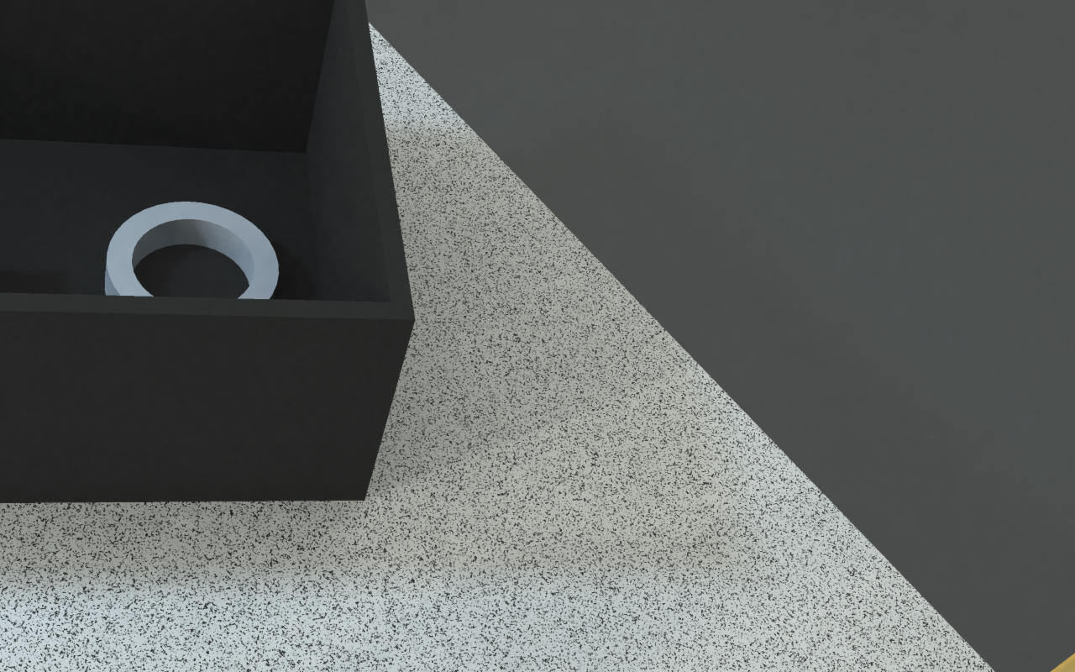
Question: Guess how far pixel (116, 288) is from the lens.
Answer: It's 1.094 metres away.

Question: Guess how far pixel (1031, 172) is from the lens.
Answer: It's 2.520 metres away.

Question: Guess how far pixel (241, 43) is from the lens.
Answer: It's 1.153 metres away.

Question: Guess how far pixel (205, 217) is from the lens.
Answer: It's 1.148 metres away.

Question: Guess how far pixel (1, 49) is from the lens.
Answer: It's 1.124 metres away.

Question: Guess how far pixel (60, 209) is from the lens.
Answer: It's 1.156 metres away.

Question: Work out how far pixel (673, 55) is from the camera's viewpoint.
Answer: I'd estimate 2.501 metres.

